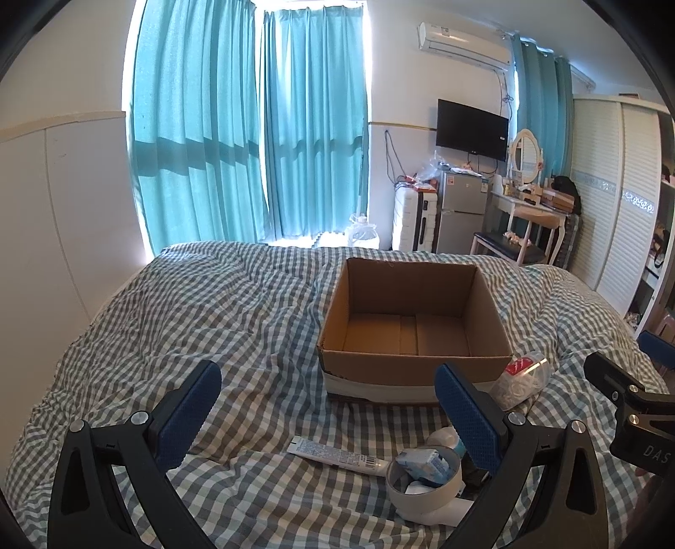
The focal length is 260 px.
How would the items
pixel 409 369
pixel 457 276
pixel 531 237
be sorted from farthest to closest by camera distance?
pixel 531 237 → pixel 457 276 → pixel 409 369

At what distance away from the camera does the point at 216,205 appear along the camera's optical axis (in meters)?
1.342

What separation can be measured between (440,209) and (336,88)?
1367 mm

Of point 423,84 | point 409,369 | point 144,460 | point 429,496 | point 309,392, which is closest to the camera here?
point 144,460

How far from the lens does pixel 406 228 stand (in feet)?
6.097

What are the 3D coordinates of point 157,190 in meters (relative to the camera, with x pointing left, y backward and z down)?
(0.716, -0.867, -0.416)

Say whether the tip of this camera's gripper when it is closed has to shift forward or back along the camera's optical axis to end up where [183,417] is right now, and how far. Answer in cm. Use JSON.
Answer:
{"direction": "back", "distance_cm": 6.1}

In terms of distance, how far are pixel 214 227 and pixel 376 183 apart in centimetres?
141.8

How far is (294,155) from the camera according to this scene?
2.072 m

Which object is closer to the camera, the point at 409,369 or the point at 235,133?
the point at 409,369

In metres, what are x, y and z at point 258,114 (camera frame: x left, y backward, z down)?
(0.580, -1.761, -1.461)

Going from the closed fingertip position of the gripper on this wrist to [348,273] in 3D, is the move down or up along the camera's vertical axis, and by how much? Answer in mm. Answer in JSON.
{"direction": "up", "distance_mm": 60}

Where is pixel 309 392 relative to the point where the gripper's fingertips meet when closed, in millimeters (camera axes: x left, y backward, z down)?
(25, -206, 107)

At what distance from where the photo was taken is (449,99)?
1.597m

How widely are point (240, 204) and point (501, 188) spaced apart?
2.128 meters

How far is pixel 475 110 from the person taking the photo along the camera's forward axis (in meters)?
1.561

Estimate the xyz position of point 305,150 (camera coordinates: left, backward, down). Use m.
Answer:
(0.198, -2.051, -1.220)

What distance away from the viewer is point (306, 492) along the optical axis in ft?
0.648

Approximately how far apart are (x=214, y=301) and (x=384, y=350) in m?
0.288

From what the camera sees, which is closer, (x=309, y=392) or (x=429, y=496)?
(x=429, y=496)

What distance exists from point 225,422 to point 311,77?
245.3cm

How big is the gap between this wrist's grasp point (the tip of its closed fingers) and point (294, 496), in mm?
168

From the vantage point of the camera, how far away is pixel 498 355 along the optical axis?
255mm

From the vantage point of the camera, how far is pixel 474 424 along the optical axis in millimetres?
70

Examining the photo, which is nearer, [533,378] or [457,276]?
[533,378]

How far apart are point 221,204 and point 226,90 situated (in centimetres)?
76.0

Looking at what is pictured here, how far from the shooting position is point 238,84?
1.271 m
